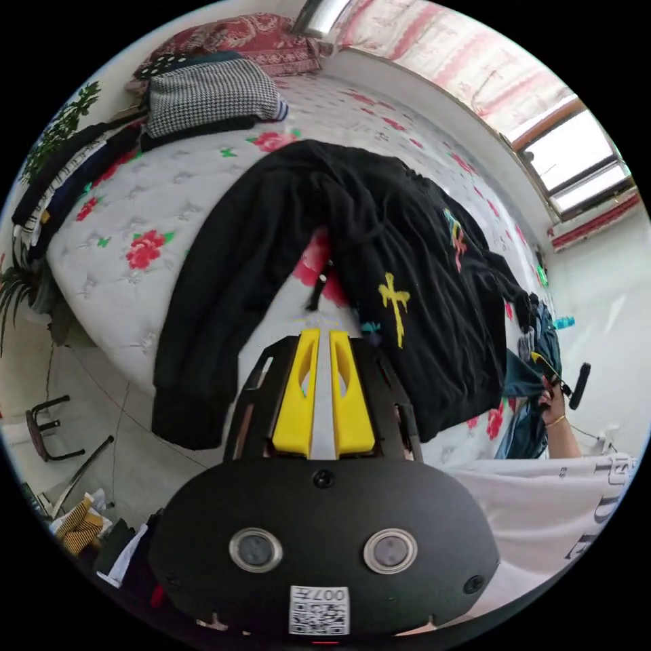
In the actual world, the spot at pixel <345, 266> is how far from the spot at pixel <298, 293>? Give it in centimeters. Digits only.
9.4
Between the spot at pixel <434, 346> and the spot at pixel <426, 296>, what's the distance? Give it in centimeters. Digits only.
10.0
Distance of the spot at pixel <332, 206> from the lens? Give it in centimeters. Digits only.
30.9
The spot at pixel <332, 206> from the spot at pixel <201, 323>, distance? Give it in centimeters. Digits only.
30.1
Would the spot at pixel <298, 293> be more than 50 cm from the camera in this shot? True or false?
False.
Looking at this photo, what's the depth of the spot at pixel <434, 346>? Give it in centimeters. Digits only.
33.8
